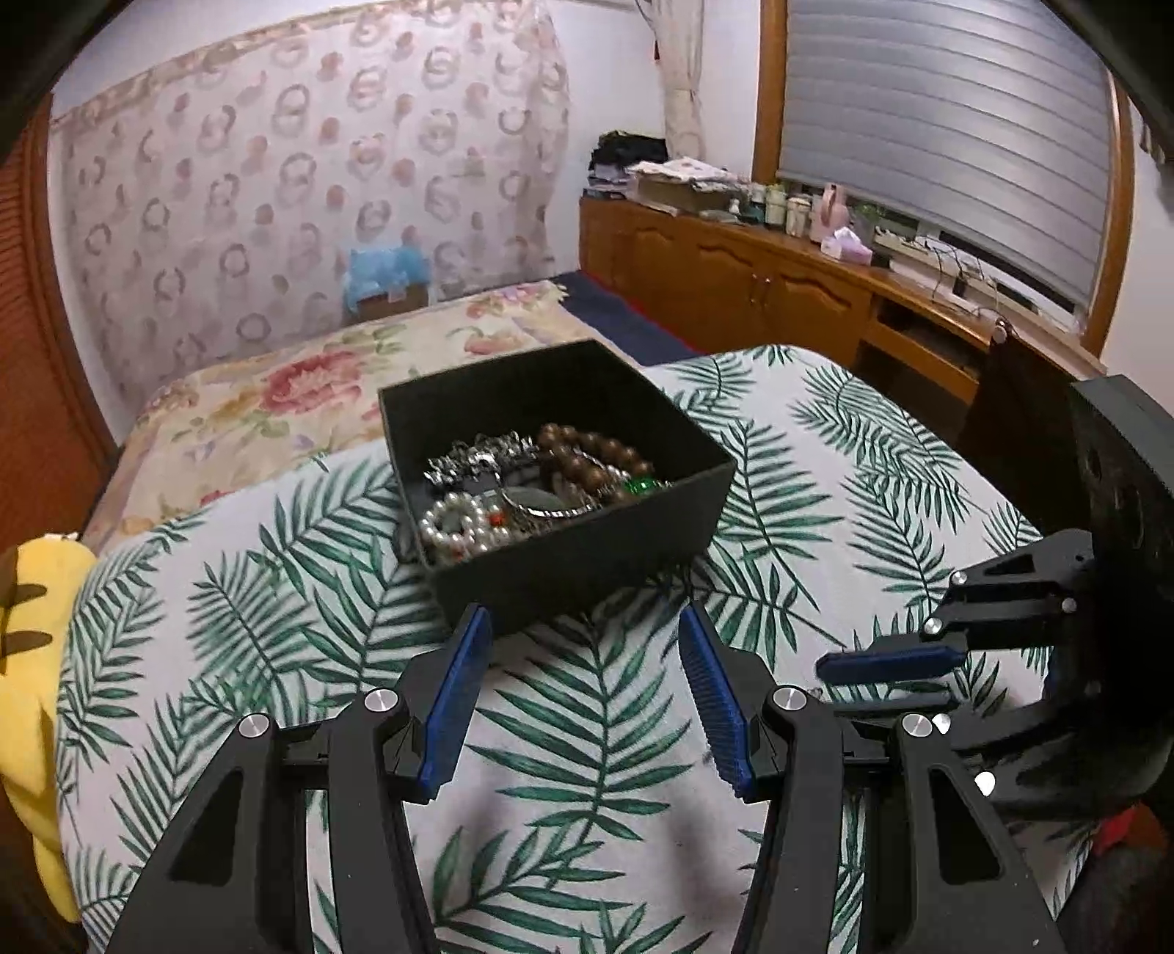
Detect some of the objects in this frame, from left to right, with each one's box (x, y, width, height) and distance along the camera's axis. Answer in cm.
1. floral bedspread: [56, 347, 1031, 607]; 12.9 cm
2. floral bedspread: [83, 281, 530, 272]; 74.9 cm
3. blue plastic bag: [343, 245, 88, 68]; 157.1 cm
4. tissue box: [347, 283, 82, 42]; 160.7 cm
5. black box: [379, 341, 355, 293]; 26.2 cm
6. white pearl bracelet: [419, 492, 106, 69]; 20.1 cm
7. silver bracelet: [424, 431, 113, 59]; 24.8 cm
8. silver bracelet: [499, 487, 101, 47]; 19.7 cm
9. brown bead bracelet: [536, 423, 119, 80]; 21.1 cm
10. wooden cabinet: [579, 200, 48, 85]; 187.4 cm
11. wooden cabinet: [614, 221, 70, 108]; 165.8 cm
12. wooden cabinet: [681, 226, 88, 126]; 140.9 cm
13. wooden cabinet: [761, 258, 111, 110]; 118.0 cm
14. pink kettle: [809, 183, 41, 61]; 113.5 cm

